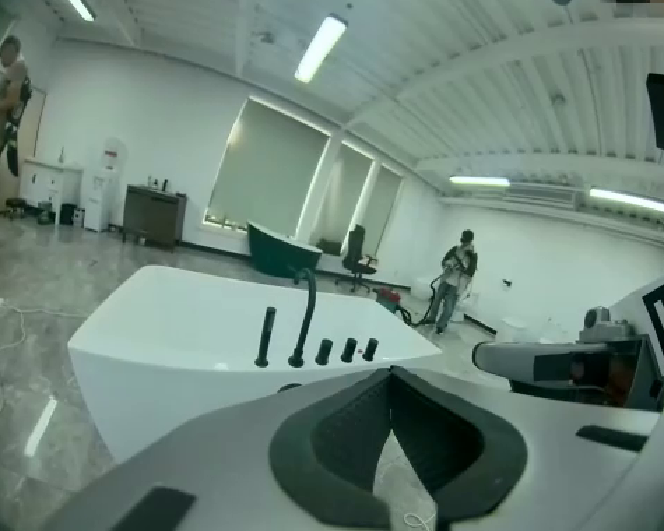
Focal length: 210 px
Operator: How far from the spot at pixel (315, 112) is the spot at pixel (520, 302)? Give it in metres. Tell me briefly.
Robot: Around 5.4 m.
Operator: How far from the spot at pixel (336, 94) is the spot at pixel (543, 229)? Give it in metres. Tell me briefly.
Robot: Around 4.5 m.
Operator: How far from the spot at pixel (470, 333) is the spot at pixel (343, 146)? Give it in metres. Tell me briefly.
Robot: Around 4.3 m.
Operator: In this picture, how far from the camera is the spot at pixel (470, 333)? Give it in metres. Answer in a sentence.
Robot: I'd estimate 3.2 m.
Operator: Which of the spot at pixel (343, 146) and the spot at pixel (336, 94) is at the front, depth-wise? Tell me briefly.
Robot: The spot at pixel (336, 94), I think.
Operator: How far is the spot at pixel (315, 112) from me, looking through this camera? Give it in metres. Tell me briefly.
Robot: 3.5 m.
